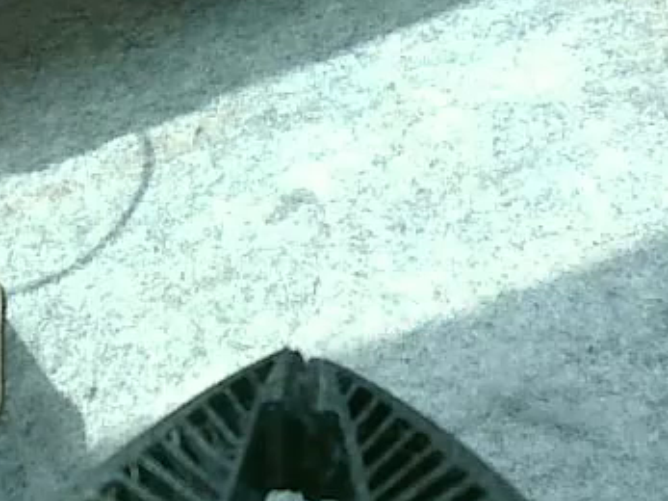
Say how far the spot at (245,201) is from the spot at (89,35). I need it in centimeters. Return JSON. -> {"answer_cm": 13.1}
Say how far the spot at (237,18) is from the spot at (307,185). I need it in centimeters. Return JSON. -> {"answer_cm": 10.4}
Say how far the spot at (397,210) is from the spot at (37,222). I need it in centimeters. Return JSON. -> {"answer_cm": 12.5}
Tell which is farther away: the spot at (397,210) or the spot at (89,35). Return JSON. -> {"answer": "spot at (89,35)"}
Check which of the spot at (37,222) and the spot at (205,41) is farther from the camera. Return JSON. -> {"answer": "spot at (205,41)"}
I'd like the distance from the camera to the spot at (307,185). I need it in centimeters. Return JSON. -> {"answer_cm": 28.8}
